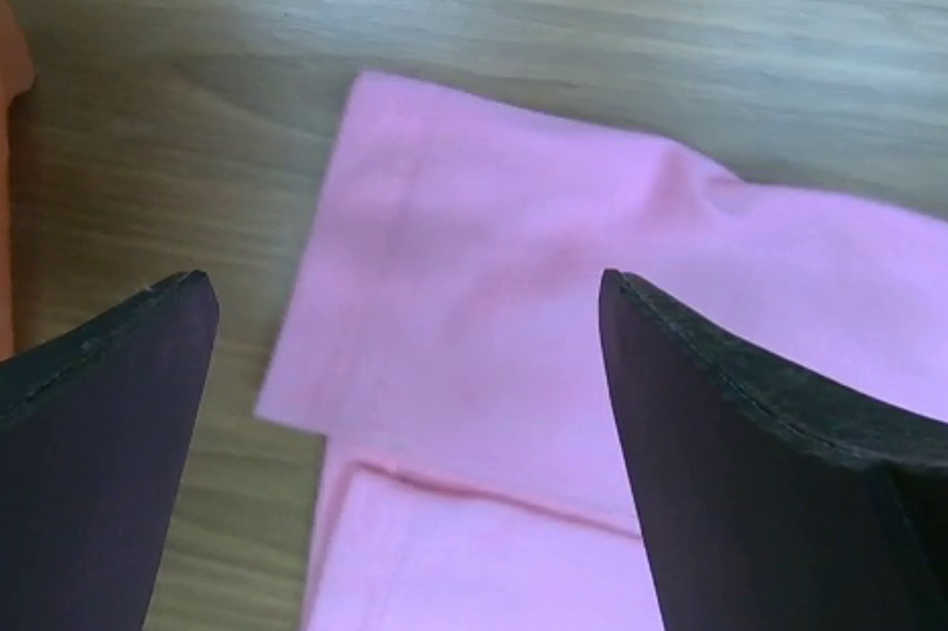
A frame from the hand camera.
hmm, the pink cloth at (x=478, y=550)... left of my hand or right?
Right

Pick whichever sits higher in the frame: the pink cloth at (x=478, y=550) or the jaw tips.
The jaw tips

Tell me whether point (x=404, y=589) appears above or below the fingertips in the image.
Below

